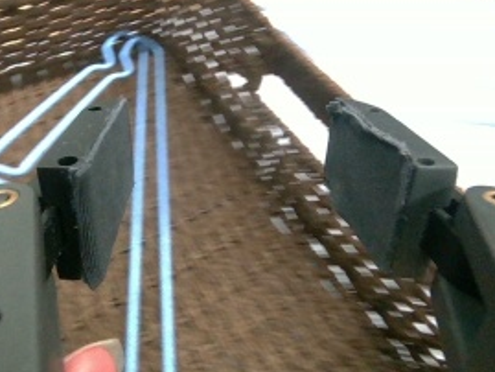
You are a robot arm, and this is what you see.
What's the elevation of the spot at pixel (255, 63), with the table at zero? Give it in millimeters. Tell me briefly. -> The spot at pixel (255, 63) is 83 mm above the table.
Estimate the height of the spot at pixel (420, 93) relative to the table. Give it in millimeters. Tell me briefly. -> Measured up from the table, the spot at pixel (420, 93) is at 0 mm.
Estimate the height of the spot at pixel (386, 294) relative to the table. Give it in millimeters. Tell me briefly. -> The spot at pixel (386, 294) is 38 mm above the table.
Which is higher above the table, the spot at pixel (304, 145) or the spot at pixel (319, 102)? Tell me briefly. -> The one that's higher is the spot at pixel (319, 102).
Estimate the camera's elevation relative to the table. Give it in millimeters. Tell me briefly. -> The lens's height over the table is 242 mm.
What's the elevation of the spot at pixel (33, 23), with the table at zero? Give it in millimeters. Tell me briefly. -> Relative to the table, the height of the spot at pixel (33, 23) is 51 mm.
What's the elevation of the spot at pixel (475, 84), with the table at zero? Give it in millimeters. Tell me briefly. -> The spot at pixel (475, 84) is 0 mm above the table.
